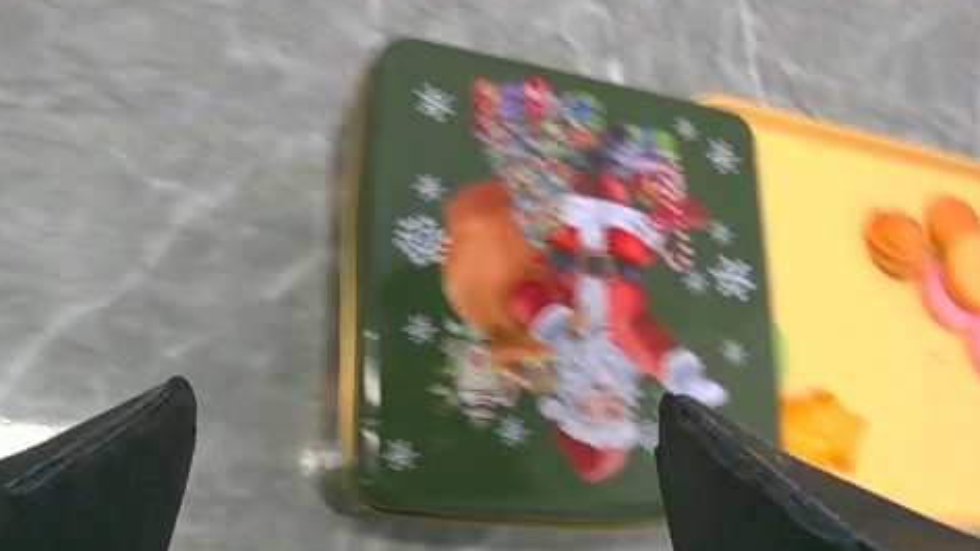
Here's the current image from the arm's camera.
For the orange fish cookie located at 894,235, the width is 0.037 metres.
